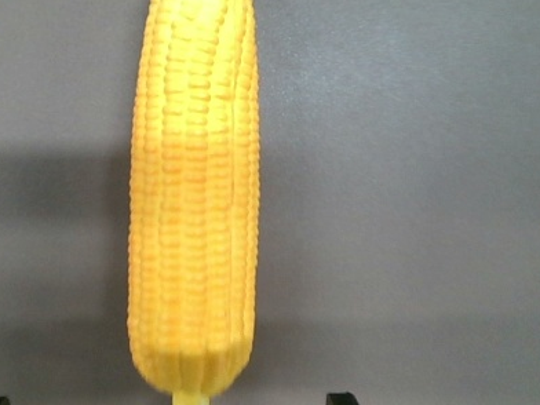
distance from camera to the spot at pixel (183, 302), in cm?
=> It's 18.3cm away.
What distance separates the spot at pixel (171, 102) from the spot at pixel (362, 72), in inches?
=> Straight line: 3.5in.
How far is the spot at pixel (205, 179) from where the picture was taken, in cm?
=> 17.9cm or so.
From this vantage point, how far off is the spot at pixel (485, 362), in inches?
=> I'd estimate 9.8in.
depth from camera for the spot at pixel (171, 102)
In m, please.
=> It's about 0.175m away.
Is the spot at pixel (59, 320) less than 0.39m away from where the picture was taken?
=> Yes.
